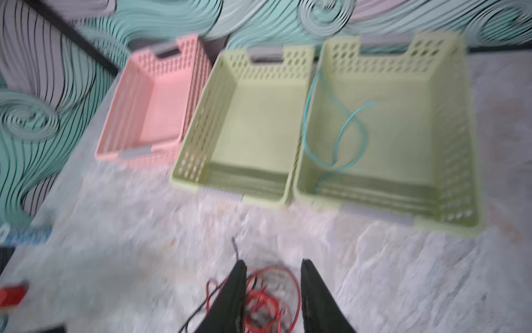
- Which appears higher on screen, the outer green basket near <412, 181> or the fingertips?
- the outer green basket near <412, 181>
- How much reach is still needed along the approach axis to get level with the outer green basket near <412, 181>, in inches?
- ~7.5in
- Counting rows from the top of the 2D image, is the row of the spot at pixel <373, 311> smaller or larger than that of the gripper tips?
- larger
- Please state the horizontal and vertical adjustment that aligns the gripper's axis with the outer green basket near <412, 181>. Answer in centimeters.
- right by 22.6cm and down by 6.9cm
